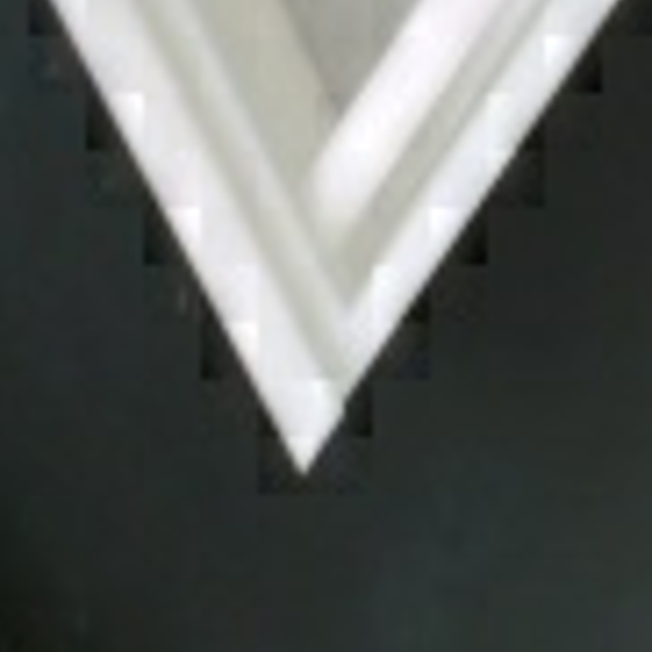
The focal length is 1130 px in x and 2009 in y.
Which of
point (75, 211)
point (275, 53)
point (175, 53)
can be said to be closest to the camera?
point (175, 53)

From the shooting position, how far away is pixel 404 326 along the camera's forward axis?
188mm

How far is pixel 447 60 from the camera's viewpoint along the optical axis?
13.1 cm

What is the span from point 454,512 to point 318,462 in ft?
0.077

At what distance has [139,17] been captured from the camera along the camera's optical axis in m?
0.127

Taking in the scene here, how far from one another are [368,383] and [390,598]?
2.2cm

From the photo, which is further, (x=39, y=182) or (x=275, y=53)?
(x=39, y=182)

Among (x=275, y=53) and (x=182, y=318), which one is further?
(x=182, y=318)

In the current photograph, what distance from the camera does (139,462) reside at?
19.6 centimetres

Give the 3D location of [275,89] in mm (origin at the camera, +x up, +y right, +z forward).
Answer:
(17, -6, 152)

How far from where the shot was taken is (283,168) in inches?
5.32

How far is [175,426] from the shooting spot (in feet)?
0.637

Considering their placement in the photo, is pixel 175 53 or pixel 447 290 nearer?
pixel 175 53

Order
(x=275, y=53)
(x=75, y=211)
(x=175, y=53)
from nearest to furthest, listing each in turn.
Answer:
(x=175, y=53), (x=275, y=53), (x=75, y=211)

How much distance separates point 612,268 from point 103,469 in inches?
3.42

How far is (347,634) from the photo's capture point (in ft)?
0.642

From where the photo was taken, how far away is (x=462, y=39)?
0.130m

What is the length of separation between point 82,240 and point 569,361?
80 millimetres

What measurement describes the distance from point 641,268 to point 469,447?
0.033m

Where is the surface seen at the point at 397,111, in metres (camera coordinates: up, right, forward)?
(0.014, 0.008, 0.133)

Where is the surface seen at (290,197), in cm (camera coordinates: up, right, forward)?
(0.8, -0.4, 13.2)

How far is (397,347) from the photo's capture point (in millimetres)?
189

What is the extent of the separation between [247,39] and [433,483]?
2.41 inches
